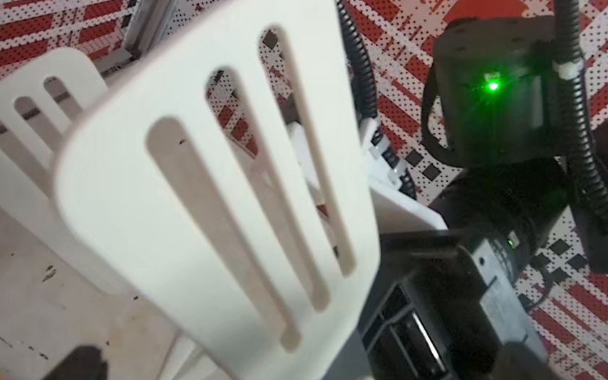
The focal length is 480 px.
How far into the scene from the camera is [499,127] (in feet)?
0.771

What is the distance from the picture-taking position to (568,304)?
725 mm

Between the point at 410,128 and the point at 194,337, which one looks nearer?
the point at 194,337

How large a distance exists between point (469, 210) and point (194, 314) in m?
0.198

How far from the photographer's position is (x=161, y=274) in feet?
0.264

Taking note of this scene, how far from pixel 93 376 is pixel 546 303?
754mm

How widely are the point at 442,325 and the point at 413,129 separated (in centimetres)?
47.3

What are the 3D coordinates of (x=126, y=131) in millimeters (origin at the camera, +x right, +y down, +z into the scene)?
(-24, -8, 65)

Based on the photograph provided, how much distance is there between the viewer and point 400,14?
1.934ft

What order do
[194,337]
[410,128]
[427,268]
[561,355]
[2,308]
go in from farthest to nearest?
[561,355], [410,128], [2,308], [427,268], [194,337]

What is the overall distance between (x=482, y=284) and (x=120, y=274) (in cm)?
16.5

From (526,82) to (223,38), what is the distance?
188 mm

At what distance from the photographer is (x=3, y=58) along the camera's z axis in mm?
517

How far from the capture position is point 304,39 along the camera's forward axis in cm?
8.2

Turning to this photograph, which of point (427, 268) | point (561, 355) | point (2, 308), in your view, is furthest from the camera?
point (561, 355)

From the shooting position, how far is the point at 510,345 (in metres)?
0.098

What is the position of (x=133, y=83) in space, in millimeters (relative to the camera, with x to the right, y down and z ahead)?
(-23, -14, 63)

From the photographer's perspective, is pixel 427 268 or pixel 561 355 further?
pixel 561 355

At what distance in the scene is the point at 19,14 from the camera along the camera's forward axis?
1.606 feet

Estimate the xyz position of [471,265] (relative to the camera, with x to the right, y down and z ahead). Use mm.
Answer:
(67, 26, 204)

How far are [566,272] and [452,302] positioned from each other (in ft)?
1.889

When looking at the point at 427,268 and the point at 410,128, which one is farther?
the point at 410,128

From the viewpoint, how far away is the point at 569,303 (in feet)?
2.378
